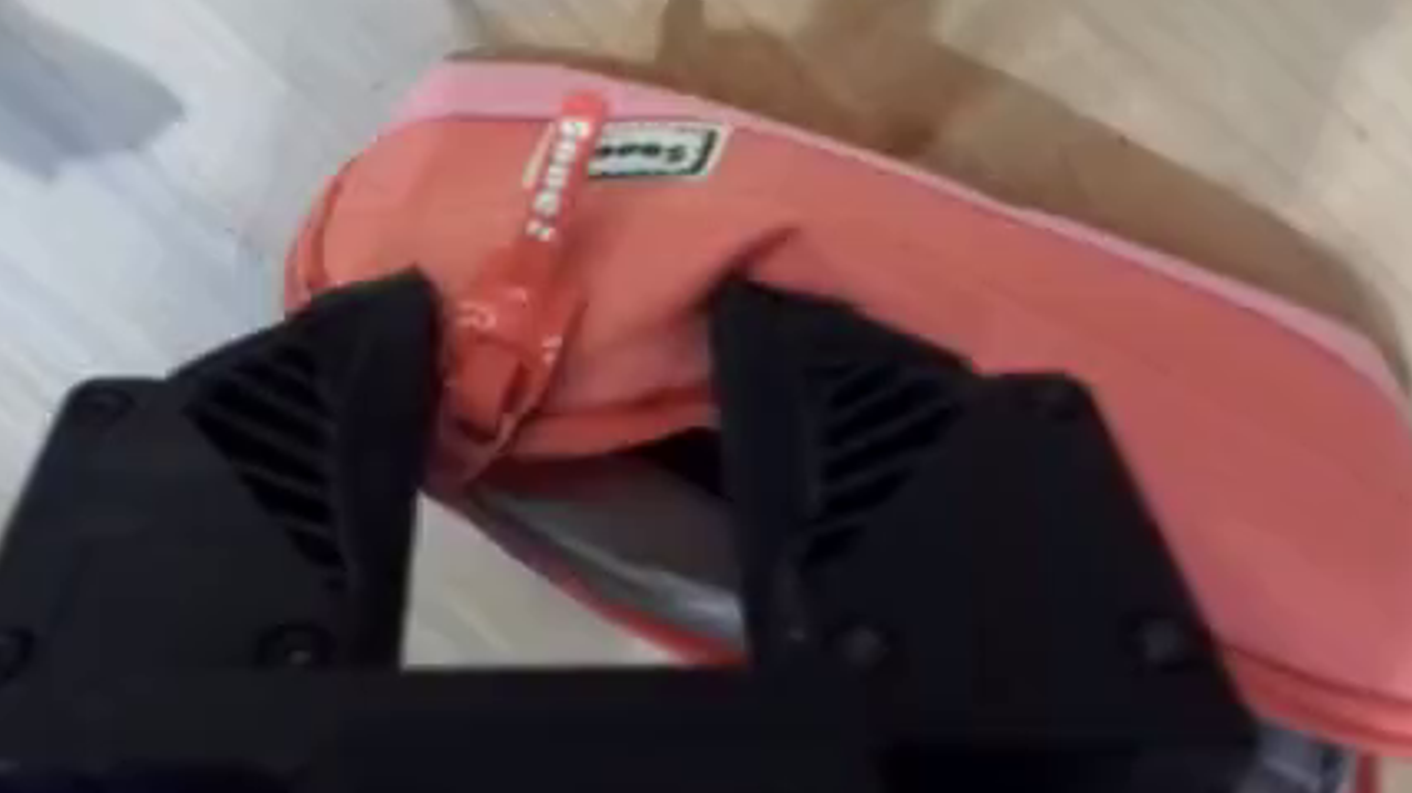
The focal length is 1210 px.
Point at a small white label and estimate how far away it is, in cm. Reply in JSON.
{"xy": [649, 147], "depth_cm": 23.2}
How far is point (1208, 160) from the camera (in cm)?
23.5
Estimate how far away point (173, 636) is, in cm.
12.3
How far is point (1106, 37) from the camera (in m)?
0.23
